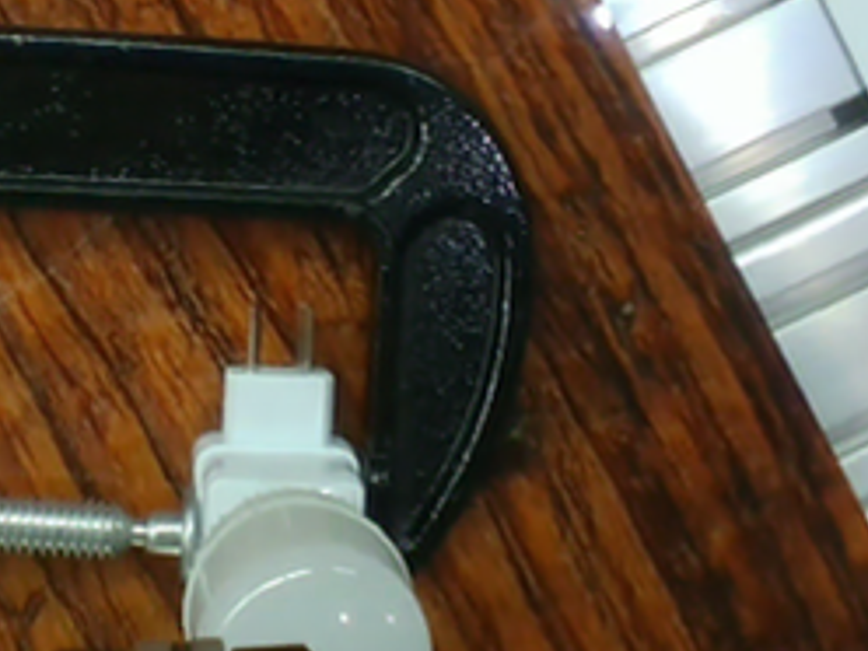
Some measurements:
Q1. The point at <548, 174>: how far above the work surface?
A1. 0.0 cm

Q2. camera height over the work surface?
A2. 41.1 cm

